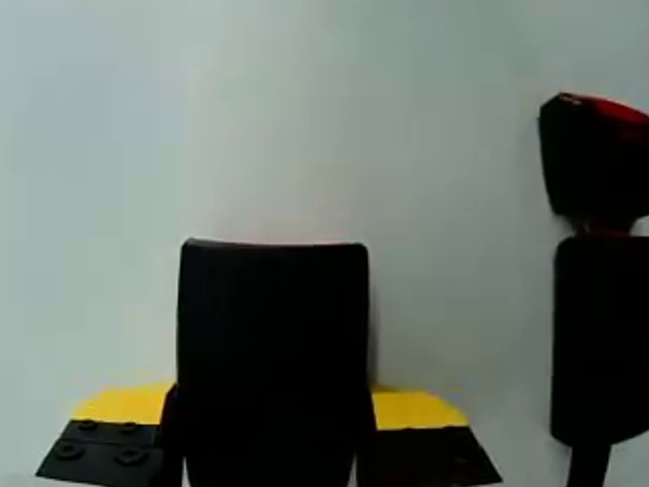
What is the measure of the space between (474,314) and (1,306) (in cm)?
17.5

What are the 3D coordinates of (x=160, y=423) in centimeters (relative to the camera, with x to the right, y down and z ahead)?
(-3.5, 4.1, 8.5)

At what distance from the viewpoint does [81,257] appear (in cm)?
13.6

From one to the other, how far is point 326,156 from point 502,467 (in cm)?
13.5

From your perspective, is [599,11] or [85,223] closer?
[85,223]

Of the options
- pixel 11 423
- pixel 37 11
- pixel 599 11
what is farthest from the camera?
pixel 599 11

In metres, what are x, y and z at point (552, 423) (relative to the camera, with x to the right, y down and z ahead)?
(0.084, 0.067, 0.130)

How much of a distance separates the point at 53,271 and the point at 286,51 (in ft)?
0.407

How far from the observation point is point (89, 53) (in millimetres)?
150

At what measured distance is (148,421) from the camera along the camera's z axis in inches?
3.31

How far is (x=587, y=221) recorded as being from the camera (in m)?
0.141

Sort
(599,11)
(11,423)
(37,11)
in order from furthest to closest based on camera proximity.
(599,11), (37,11), (11,423)

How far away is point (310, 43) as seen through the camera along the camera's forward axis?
15.8cm

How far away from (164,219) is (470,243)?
0.355 ft

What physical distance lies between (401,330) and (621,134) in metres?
0.108

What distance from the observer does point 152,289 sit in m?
0.136

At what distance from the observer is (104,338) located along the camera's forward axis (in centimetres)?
13.2

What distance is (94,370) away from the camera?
129mm

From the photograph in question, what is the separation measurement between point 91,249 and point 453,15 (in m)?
0.180

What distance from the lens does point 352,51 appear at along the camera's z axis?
6.24 inches

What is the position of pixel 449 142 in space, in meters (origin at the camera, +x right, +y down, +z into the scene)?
(0.048, -0.037, 0.155)

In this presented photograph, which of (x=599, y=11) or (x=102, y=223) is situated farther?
(x=599, y=11)
